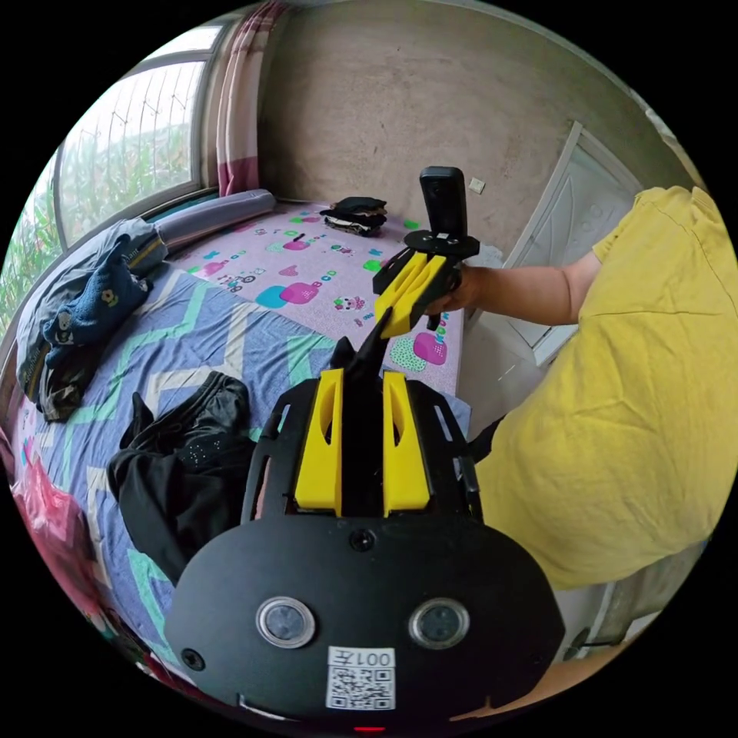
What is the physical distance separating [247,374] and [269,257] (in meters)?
0.83

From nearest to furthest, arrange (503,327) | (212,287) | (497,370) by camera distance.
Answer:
(212,287) < (497,370) < (503,327)

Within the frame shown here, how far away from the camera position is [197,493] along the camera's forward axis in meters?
0.26

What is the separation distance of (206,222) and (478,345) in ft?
8.85

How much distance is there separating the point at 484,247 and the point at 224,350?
6.534ft

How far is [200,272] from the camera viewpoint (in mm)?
832

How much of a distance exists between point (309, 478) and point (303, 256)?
1.25 m

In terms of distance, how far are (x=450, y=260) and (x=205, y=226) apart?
173.5cm

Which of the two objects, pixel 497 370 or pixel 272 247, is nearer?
pixel 272 247

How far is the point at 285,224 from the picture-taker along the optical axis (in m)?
1.34

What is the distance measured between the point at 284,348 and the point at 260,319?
0.16 meters

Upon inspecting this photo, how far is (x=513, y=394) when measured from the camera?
192.6cm

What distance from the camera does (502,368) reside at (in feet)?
6.91

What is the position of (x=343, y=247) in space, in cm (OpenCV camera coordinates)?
(-17.8, -78.5, 120.4)

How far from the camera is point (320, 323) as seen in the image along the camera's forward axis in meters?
0.77

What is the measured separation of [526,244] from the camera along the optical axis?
137.8 cm

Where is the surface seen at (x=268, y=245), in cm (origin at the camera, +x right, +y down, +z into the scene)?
(-62.4, -77.7, 108.2)

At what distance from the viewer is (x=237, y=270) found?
883 millimetres

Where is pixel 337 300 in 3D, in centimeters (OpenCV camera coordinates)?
(-14.6, -31.1, 86.9)

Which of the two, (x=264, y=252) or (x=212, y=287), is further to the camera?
(x=264, y=252)

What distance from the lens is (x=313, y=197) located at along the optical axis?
5.517ft

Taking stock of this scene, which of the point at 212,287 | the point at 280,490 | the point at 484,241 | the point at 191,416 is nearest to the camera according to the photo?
the point at 280,490

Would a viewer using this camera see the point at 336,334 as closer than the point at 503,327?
Yes
